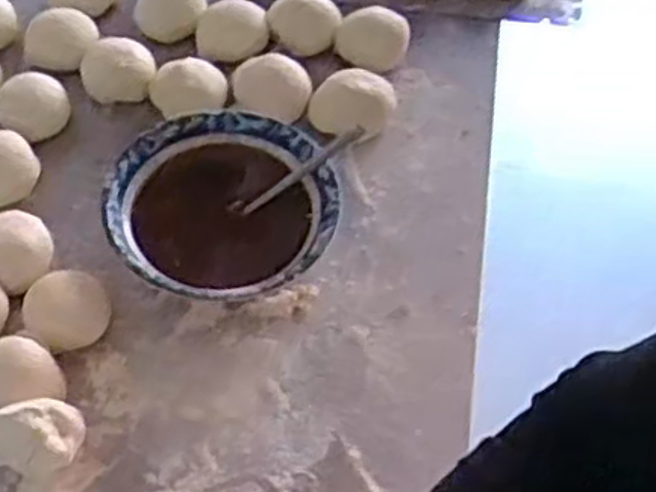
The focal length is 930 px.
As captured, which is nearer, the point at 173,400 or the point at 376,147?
the point at 173,400

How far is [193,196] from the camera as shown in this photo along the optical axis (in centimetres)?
72.7

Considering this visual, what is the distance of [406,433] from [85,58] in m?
0.428

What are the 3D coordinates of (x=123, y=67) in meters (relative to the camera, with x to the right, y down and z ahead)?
(-0.181, -0.159, 0.814)

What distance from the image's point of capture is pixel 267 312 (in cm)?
70.8

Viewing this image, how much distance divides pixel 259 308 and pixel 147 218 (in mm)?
109

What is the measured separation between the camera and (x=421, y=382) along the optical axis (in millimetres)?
674

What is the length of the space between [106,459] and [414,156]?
367mm

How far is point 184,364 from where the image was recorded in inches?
26.75

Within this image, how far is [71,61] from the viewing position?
0.828m

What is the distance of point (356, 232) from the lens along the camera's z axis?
758 mm

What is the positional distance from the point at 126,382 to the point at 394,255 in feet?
0.764

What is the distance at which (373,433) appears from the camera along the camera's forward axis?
25.50 inches

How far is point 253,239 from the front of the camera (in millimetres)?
710

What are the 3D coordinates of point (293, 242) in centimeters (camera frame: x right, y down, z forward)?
(-2.8, -0.2, 71.1)

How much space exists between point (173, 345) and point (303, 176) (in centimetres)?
16.6

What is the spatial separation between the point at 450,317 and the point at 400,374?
6.8cm

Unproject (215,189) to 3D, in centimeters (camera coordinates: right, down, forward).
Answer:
(-8.9, -4.4, 73.4)

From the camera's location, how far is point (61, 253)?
0.744m
